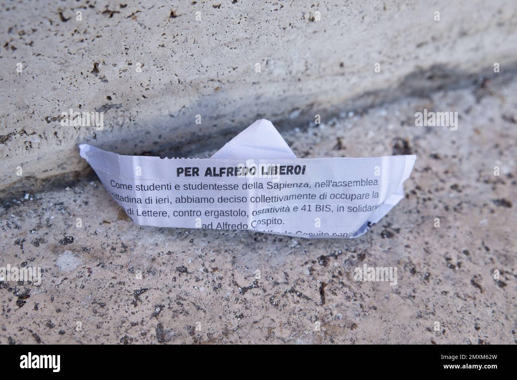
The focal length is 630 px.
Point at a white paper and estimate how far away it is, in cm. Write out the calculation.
Position in the image: (255, 192)
Opposite edges: (102, 181), (402, 192)
Size in the image = √((402 - 102)² + (192 - 181)²) = 300 px
Real size ≈ 13.8 cm
Distance from the camera = focal length · real size / size in the image = 630 · 13.8 / 300 = 29.0 cm
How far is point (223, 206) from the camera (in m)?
0.286
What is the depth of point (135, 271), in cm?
27.8
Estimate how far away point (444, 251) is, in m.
0.302
